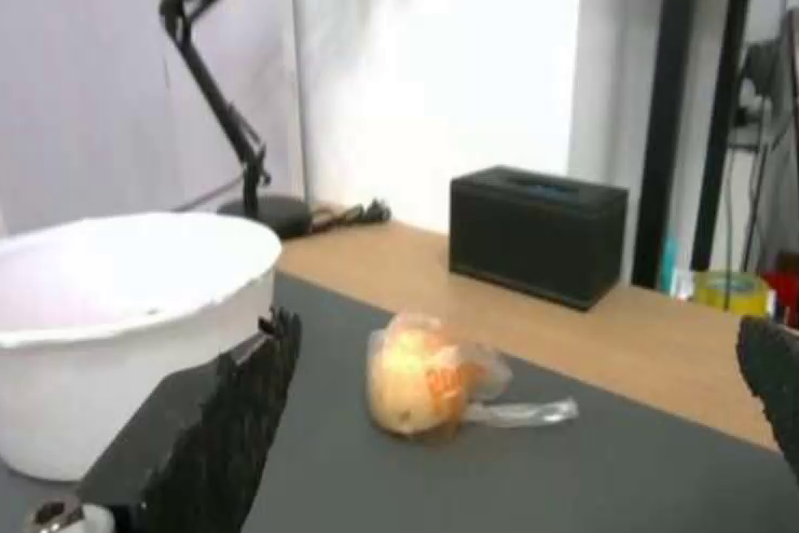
| 3D distance between the white bowl at (82, 312) and the small black box at (535, 233) | 46 centimetres. |
| length (the small black box at (535, 233)) | 22 centimetres. |
